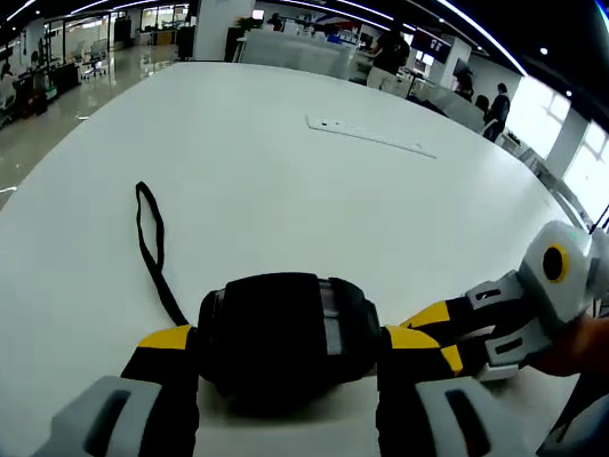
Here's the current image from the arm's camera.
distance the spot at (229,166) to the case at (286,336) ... 23.1 cm
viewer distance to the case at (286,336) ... 7.1 cm
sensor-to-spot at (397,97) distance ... 87.1 cm
